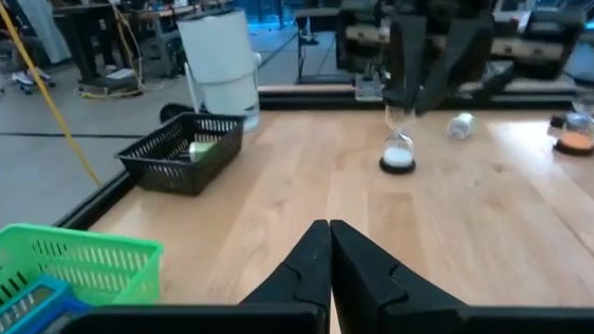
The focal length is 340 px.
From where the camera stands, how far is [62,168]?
2237mm

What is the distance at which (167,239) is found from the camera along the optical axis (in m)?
0.345

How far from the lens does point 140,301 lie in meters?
0.233

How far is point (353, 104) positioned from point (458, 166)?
0.833ft

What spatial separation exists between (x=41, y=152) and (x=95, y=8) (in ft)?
6.001

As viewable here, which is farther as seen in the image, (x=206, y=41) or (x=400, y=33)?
(x=206, y=41)

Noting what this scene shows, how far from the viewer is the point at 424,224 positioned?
0.344 metres

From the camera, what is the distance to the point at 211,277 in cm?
29.6

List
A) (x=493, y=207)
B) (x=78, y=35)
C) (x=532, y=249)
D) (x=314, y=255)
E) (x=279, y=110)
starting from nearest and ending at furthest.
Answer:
(x=314, y=255), (x=532, y=249), (x=493, y=207), (x=279, y=110), (x=78, y=35)

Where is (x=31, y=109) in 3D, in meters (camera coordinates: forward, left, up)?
(3.396, 2.674, 0.579)

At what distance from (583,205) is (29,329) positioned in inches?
20.15

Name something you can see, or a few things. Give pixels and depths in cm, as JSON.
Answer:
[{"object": "table", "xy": [313, 189], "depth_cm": 41.4}]

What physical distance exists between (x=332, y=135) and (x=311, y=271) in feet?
1.603

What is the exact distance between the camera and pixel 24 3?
364.5 cm

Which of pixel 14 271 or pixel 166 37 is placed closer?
pixel 14 271

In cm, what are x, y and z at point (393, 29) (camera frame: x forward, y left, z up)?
(28.5, -8.0, 11.4)

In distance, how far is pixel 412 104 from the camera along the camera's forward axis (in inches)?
10.32

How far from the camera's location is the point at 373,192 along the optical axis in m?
0.399
